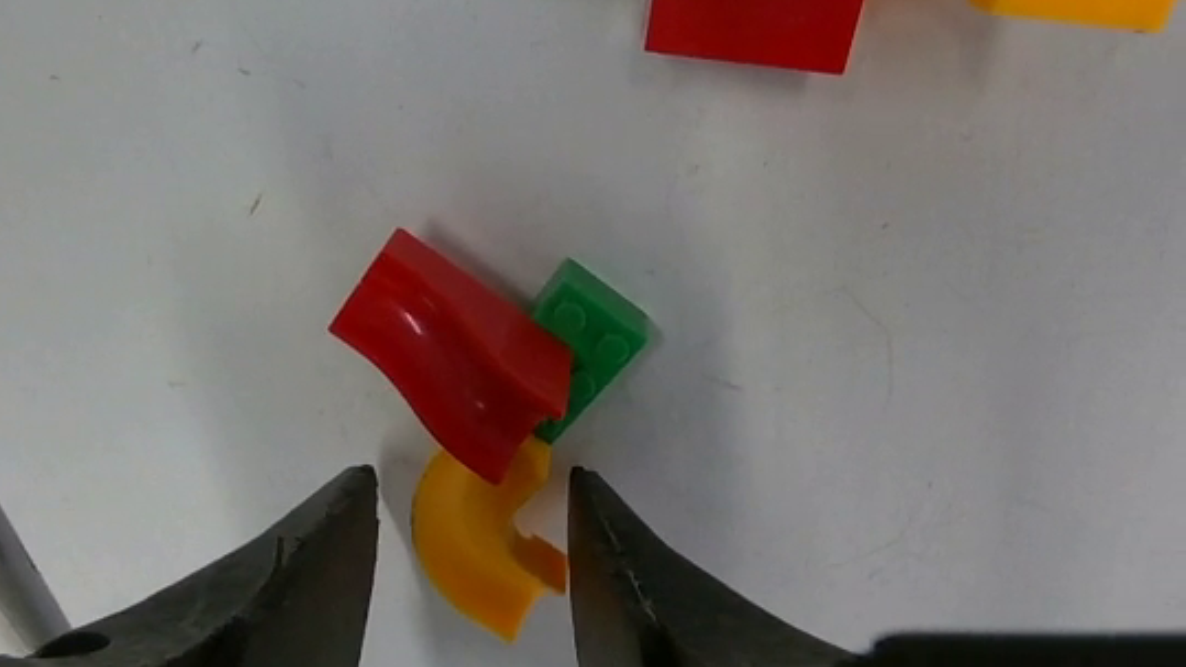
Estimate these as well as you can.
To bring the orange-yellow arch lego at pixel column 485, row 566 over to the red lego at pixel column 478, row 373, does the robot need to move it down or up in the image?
up
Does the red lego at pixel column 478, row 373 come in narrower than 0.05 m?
yes
